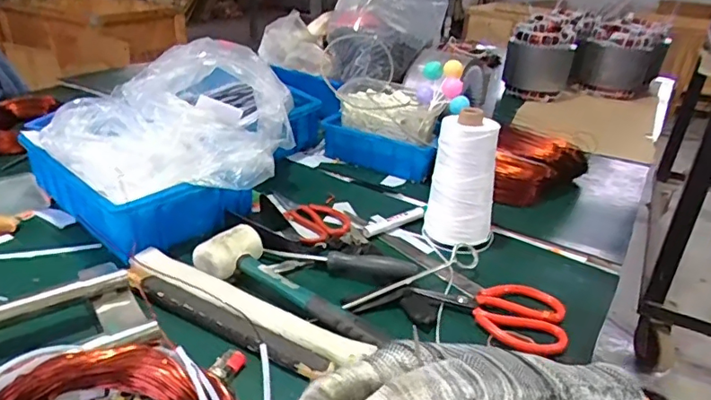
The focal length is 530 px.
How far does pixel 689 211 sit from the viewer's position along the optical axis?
1.447 metres

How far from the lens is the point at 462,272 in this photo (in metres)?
0.641

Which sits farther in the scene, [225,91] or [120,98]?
[225,91]

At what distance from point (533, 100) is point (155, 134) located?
90.3 cm

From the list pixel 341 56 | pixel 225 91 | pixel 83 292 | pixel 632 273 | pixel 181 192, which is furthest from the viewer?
pixel 632 273

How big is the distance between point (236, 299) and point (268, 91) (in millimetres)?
311

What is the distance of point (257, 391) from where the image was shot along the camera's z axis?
0.484 metres

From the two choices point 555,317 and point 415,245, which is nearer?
point 555,317

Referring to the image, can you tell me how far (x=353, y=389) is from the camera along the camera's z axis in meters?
0.203

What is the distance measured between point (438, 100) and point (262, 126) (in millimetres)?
285

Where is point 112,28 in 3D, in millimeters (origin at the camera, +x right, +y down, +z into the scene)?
(-1108, -784, 2413)

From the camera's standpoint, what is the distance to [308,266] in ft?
2.032

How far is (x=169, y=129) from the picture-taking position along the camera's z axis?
2.155 feet

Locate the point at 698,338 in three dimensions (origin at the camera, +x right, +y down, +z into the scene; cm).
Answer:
(94.9, 38.3, 146.2)

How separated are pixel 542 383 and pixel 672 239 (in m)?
1.480

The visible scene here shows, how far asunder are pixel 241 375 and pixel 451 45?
79.8 centimetres

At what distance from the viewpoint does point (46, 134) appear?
0.598 metres

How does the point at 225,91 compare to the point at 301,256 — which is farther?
the point at 225,91

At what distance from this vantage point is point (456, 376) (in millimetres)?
197

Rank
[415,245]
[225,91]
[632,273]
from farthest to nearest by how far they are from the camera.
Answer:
[632,273] → [225,91] → [415,245]

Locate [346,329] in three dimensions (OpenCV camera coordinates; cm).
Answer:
(-0.8, 12.6, 51.3)

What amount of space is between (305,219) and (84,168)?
0.271 m

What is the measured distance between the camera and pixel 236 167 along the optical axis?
2.090 feet
